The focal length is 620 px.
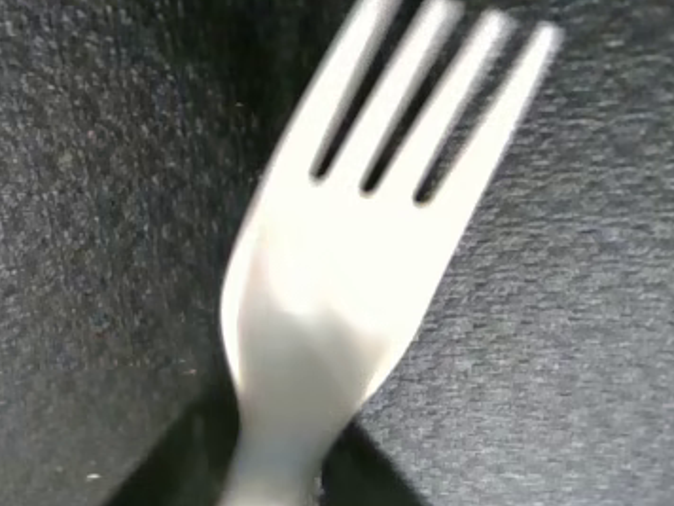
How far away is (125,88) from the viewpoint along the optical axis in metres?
0.07

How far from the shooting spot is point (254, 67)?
69mm

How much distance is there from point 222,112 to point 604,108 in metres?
0.04

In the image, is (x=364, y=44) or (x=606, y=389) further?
(x=606, y=389)

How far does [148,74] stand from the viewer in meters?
0.07

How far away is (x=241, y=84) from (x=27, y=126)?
27 millimetres

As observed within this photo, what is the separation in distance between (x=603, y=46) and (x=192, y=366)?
2.62 inches

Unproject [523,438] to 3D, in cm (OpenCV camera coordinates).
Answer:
(2.8, 2.8, 9.9)

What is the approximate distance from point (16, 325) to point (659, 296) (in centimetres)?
8.9

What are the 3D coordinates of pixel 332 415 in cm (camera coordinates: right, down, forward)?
(-0.1, 2.2, 8.6)

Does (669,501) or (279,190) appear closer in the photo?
(279,190)

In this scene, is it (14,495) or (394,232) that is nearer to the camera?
(394,232)

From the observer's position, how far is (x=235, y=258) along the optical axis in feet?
0.26

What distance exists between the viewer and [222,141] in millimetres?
73

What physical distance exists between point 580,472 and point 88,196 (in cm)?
8.6

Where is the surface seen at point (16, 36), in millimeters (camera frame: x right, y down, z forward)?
(-36, -24, 65)

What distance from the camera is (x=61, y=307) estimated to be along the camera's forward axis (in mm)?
82

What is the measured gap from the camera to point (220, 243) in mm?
79

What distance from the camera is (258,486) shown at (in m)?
0.09

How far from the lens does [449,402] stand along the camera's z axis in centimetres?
9.5
